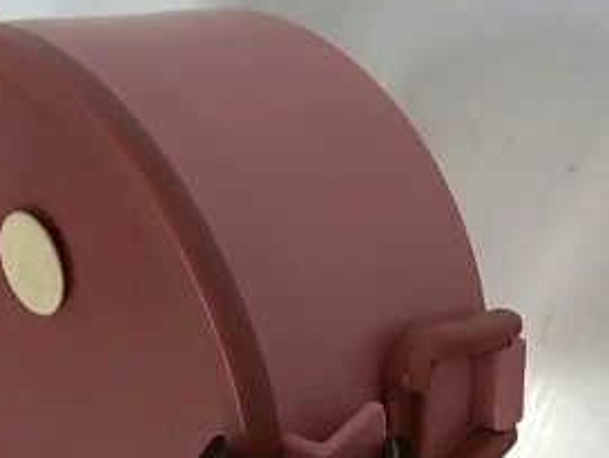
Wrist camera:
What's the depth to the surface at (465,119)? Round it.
31 cm.
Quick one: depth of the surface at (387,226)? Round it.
15 cm.
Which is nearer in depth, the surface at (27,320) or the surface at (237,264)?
The surface at (237,264).
